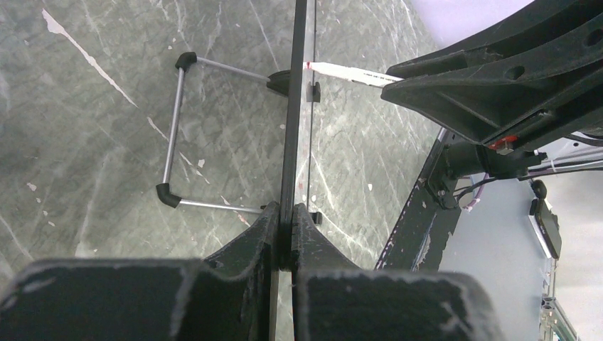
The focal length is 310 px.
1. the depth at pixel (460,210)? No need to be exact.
That's 57 centimetres.
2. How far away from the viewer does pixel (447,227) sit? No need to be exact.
Its depth is about 53 centimetres.
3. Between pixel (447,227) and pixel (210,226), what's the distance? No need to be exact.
They're about 42 centimetres apart.
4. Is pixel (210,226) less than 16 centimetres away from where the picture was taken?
no
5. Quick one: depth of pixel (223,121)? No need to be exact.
Close to 32 centimetres.
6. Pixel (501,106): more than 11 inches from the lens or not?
no
